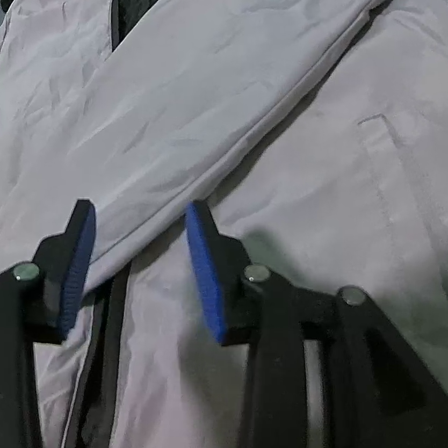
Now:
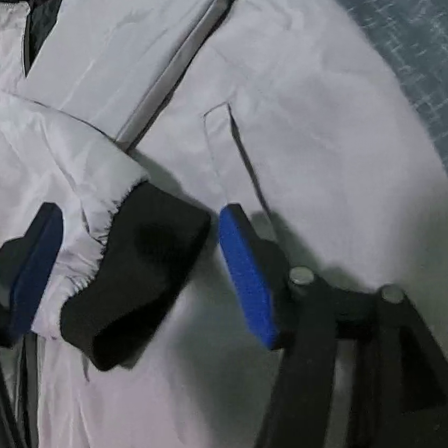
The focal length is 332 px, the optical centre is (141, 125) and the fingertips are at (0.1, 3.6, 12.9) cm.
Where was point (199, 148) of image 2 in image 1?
[354, 156]
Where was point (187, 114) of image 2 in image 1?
[337, 119]
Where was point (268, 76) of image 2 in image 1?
[427, 96]
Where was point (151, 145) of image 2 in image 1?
[293, 144]
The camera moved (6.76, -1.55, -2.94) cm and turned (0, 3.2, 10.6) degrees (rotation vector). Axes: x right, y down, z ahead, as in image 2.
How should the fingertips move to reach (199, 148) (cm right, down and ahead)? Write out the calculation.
Same point in image 1: (354, 156)
Lens distortion: too large to triangulate
Depth ~ 17.3 cm
Right of the camera = (x - centre x) * depth / focal length = (199 - 141) * 17.3 / 332 = 3.0 cm
Down from the camera = (y - centre y) * depth / focal length = (148 - 125) * 17.3 / 332 = 1.2 cm
Offset = (right, down, depth) - fingertips = (3.0, 1.2, 17.3) - (0.1, 3.6, 12.9) = (2.9, -2.4, 4.4) cm
Is that point where the fingertips would close? no
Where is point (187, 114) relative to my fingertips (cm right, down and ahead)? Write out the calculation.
Same point in image 1: (337, 119)
Lens distortion: too large to triangulate
Depth ~ 19.1 cm
Right of the camera = (x - centre x) * depth / focal length = (187 - 141) * 19.1 / 332 = 2.6 cm
Down from the camera = (y - centre y) * depth / focal length = (114 - 125) * 19.1 / 332 = -0.6 cm
Offset = (right, down, depth) - fingertips = (2.6, -0.6, 19.1) - (0.1, 3.6, 12.9) = (2.5, -4.2, 6.2) cm
Is that point where the fingertips would close? no
